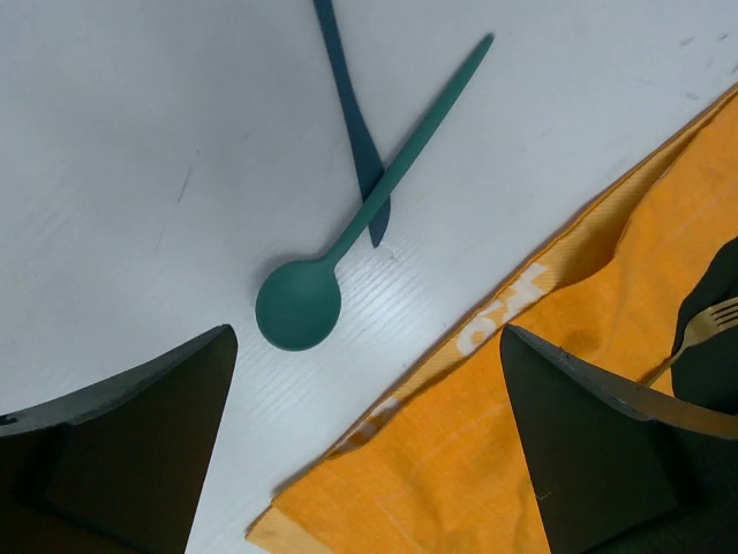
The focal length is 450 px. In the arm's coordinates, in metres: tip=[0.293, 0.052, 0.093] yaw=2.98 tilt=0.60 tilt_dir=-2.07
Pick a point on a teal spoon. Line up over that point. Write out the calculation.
Teal spoon: pixel (346, 232)
Spot straight below the gripper: (333, 270)
Gap right in the picture ≈ 0.007 m
Gap up in the picture ≈ 0.018 m
Picture right, in the arm's axes = (cos(yaw), sin(yaw)) = (cos(2.98), sin(2.98)) = (-0.987, 0.161)
Picture up, in the arm's axes = (-sin(yaw), cos(yaw)) = (-0.161, -0.987)
Move = gap right × picture right + gap up × picture up = 0.007 × (-0.987, 0.161) + 0.018 × (-0.161, -0.987) = (-0.010, -0.017) m
Target = tip + move = (0.293, 0.052) + (-0.010, -0.017) = (0.283, 0.035) m
Distance to move = √((-0.010)² + (-0.017)²) = 0.01972 m
Lined up before moving (within 0.02 m)? 0.01972 < 0.02, so yes
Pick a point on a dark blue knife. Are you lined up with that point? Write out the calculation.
Dark blue knife: pixel (353, 114)
Spot straight below the gripper: (333, 270)
Gap right in the picture ≈ 0.012 m
Gap up in the picture ≈ 0.072 m
Picture right, in the arm's axes = (cos(yaw), sin(yaw)) = (cos(2.98), sin(2.98)) = (-0.987, 0.161)
Picture up, in the arm's axes = (-sin(yaw), cos(yaw)) = (-0.161, -0.987)
Move = gap right × picture right + gap up × picture up = 0.012 × (-0.987, 0.161) + 0.072 × (-0.161, -0.987) = (-0.023, -0.069) m
Target = tip + move = (0.293, 0.052) + (-0.023, -0.069) = (0.270, -0.017) m
Distance to move = √((-0.023)² + (-0.069)²) = 0.073 m
Lined up (within 0.02 m)? 0.073 ≥ 0.02, so no
